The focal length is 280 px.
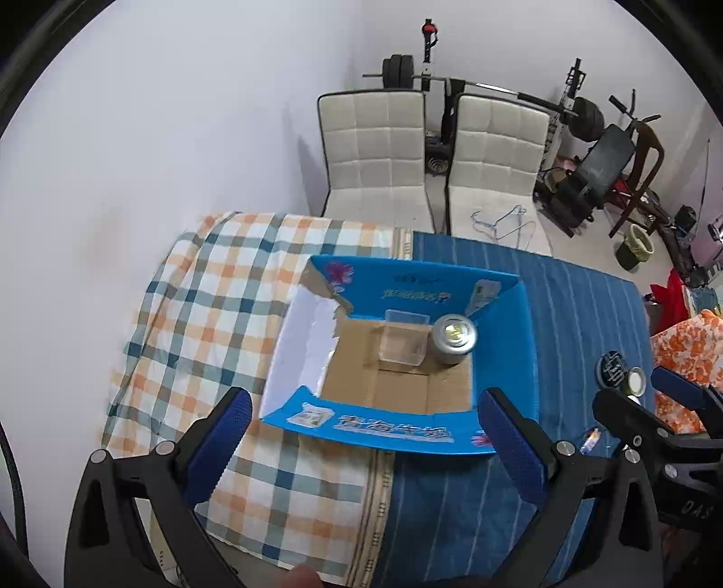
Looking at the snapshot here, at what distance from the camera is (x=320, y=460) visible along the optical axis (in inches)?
14.40

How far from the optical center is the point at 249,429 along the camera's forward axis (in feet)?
1.284

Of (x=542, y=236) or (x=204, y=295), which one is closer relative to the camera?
(x=204, y=295)

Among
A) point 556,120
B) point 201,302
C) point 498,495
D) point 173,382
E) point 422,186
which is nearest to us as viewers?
point 498,495

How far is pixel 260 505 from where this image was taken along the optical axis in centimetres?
33.2

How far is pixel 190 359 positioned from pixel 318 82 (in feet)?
4.137

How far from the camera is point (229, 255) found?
1.760 ft

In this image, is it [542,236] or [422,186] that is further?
[422,186]

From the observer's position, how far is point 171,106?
0.366 metres

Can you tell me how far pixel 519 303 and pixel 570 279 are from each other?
24.9cm

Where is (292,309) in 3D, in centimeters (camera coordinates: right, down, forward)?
(-9.6, 0.2, 36.8)

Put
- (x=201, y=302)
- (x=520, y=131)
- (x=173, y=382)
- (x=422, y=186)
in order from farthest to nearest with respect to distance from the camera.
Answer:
(x=422, y=186) > (x=520, y=131) > (x=201, y=302) > (x=173, y=382)

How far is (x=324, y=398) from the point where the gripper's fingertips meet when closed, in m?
0.298

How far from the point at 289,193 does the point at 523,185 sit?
98.2 cm

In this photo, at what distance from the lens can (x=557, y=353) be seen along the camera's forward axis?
0.402 metres

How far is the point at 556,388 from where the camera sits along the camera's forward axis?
1.232 ft

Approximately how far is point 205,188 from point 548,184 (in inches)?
80.76

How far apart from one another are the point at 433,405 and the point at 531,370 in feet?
0.512

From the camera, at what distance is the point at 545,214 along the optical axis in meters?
1.472

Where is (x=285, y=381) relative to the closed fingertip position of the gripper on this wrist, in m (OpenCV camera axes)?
(-0.105, 0.065, 0.225)

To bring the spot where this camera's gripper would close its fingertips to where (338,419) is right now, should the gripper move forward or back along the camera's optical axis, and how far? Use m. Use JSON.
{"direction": "forward", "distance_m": 0.211}

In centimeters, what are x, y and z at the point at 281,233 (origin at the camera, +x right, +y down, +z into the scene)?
(-17.7, -16.2, 57.1)

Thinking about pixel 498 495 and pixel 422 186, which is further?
pixel 422 186

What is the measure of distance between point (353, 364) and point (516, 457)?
362 millimetres

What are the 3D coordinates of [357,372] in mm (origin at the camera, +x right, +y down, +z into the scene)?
(-9, 101, 421)

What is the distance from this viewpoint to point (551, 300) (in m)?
0.448

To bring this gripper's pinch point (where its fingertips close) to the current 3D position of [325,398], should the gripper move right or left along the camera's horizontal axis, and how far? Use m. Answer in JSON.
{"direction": "left", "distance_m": 0.057}
